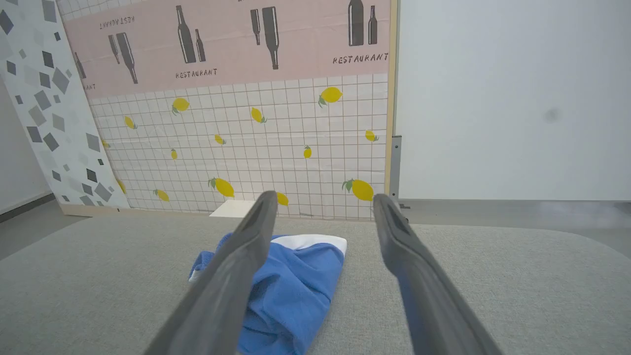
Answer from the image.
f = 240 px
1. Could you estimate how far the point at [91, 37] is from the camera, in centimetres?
I'd estimate 91.7 cm.
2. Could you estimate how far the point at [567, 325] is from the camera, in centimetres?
I'd estimate 23.0 cm.
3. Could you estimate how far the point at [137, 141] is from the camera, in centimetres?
I'd estimate 106.0 cm.
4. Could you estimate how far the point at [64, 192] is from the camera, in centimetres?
I'd estimate 130.5 cm.
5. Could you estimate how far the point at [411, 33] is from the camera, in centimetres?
I'd estimate 81.5 cm.
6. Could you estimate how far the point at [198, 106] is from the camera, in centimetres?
I'd estimate 93.8 cm.
